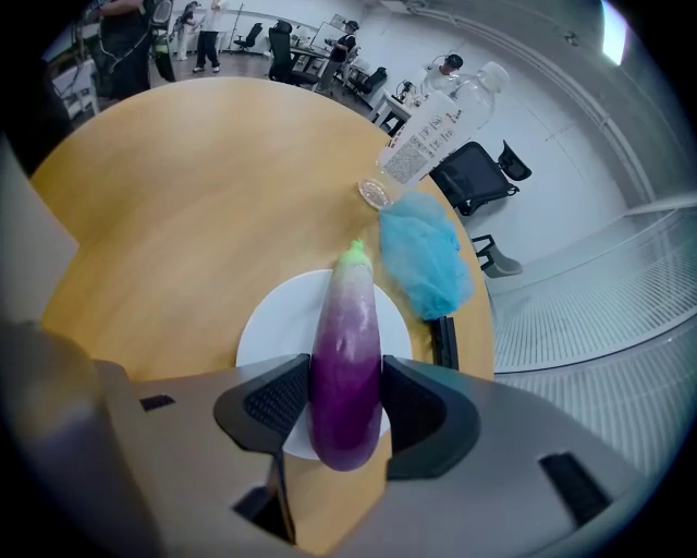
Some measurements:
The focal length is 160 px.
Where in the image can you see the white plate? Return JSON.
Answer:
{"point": [272, 317]}
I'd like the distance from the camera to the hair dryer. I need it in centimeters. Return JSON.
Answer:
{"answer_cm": null}
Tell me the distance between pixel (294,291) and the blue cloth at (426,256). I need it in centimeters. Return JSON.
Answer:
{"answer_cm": 14.2}
